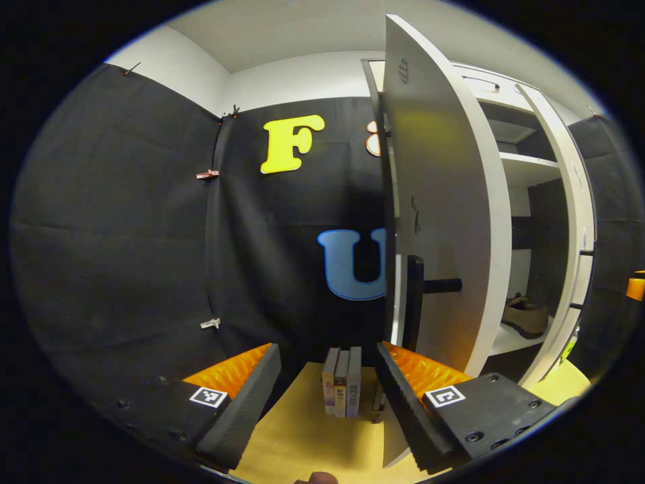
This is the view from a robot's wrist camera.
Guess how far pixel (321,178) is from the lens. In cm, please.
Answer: 86.7 cm
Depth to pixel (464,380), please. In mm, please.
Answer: 65 mm
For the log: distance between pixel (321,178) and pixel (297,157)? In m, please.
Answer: 0.159 m
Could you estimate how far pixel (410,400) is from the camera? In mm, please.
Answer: 60 mm
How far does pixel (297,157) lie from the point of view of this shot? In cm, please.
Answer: 87.3 cm
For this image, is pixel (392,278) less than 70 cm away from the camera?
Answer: yes
